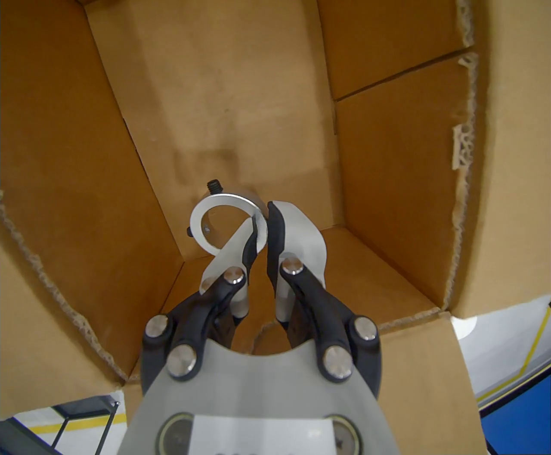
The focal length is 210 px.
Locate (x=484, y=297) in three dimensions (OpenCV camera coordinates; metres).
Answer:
(0.138, 0.048, 0.117)

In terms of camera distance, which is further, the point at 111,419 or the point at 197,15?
the point at 111,419

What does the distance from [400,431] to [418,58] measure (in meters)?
0.219

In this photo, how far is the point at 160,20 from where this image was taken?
0.179 metres

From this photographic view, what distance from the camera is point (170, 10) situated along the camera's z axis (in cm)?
17.7

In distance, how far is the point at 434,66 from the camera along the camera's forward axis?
0.095m

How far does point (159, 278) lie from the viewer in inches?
8.10

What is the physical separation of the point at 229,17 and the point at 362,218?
0.239m

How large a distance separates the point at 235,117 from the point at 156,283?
18.7cm

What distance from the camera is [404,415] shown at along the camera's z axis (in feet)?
0.377

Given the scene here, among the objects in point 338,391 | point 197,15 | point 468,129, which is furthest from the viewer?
point 197,15

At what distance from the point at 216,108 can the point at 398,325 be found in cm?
24.7

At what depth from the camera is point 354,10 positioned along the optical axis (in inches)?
5.50

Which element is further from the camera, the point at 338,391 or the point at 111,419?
the point at 111,419

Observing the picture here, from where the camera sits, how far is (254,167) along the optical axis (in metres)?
0.236

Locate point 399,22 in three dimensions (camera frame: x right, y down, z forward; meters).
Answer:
(0.077, -0.116, 0.106)

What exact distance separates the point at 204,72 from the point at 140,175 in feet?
0.406

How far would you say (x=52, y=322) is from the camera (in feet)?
0.341

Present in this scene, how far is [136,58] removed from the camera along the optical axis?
0.188m

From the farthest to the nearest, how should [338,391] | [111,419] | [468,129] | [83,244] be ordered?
[111,419] > [83,244] > [468,129] > [338,391]

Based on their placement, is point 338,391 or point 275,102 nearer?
point 338,391

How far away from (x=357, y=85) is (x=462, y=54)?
98 millimetres

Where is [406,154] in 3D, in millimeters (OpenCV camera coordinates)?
(95, -45, 135)
